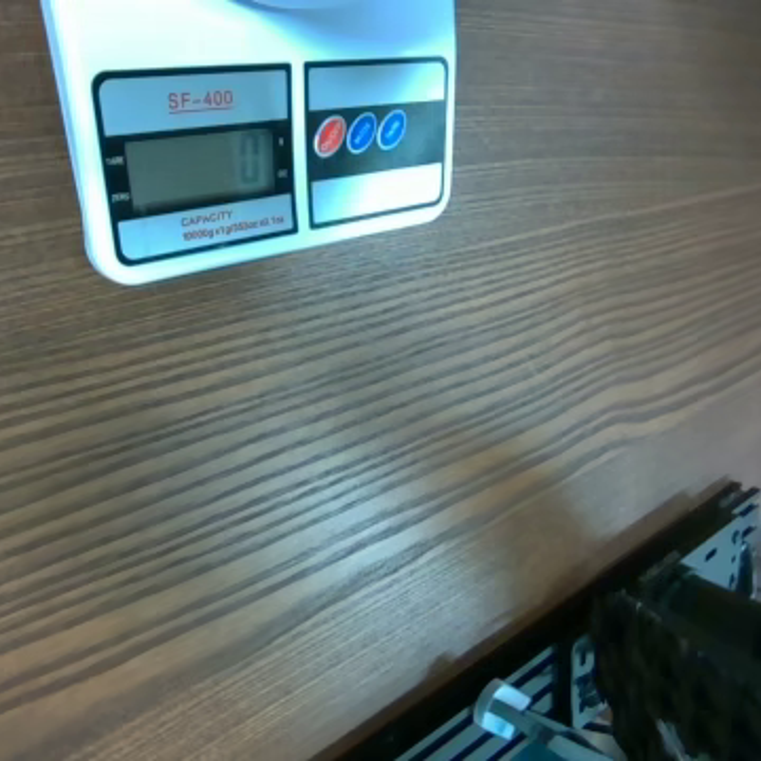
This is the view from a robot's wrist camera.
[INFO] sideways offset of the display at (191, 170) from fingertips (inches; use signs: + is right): -1.2
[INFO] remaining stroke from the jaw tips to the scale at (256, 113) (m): 0.164
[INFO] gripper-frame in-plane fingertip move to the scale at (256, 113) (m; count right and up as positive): -0.012, 0.053
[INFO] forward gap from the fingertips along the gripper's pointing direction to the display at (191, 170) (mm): 149
